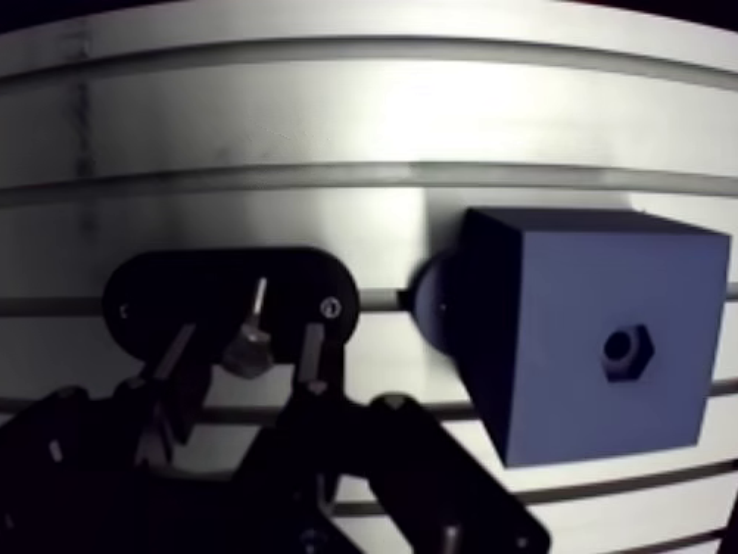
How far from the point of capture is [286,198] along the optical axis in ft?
0.705

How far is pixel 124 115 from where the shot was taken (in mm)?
204

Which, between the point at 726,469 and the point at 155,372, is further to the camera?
the point at 726,469

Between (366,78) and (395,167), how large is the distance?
1.46 inches

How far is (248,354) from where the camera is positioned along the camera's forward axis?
17.1 cm

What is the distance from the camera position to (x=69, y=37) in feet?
0.639

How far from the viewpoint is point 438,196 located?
21.7cm

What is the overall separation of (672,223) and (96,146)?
0.722 ft

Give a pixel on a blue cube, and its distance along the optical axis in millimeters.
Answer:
[587, 332], 156 millimeters

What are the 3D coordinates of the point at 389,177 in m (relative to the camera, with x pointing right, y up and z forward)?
(0.008, 0.039, 0.221)

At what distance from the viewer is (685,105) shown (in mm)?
212

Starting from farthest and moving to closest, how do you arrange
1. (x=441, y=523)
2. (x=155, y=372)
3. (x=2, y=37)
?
(x=2, y=37)
(x=155, y=372)
(x=441, y=523)

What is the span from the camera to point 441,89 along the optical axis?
20.8cm

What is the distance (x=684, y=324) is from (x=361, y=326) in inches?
4.86

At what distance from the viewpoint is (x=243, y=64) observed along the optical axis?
203mm

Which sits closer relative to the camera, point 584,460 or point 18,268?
point 584,460

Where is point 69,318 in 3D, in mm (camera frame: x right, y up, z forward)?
(-130, -18, 221)

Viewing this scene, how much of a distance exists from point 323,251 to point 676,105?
0.165 metres
